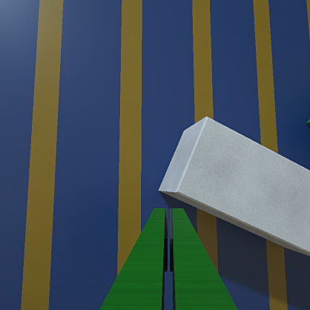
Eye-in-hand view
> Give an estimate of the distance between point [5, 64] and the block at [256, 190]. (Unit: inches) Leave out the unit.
5.9
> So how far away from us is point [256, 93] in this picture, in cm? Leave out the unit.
17.6
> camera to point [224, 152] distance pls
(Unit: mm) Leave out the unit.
125
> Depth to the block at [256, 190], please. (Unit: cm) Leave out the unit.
12.6
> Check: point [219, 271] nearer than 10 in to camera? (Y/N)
Y
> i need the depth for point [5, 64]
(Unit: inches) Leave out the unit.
5.7
